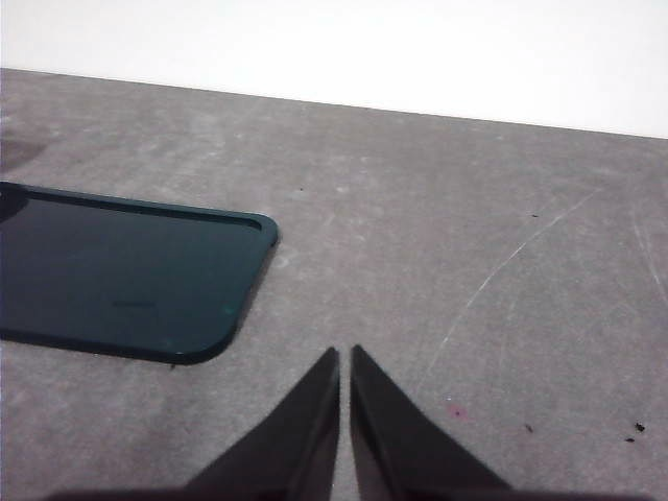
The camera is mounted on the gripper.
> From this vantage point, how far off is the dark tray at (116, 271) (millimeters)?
326 millimeters.
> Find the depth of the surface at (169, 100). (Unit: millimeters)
650 millimeters.
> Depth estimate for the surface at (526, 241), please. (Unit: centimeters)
40.8 centimeters.
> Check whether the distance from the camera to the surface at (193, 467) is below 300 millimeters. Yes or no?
Yes.
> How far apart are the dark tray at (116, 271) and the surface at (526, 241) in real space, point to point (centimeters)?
32.6 centimeters.
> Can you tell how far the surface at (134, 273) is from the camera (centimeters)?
32.5 centimeters.
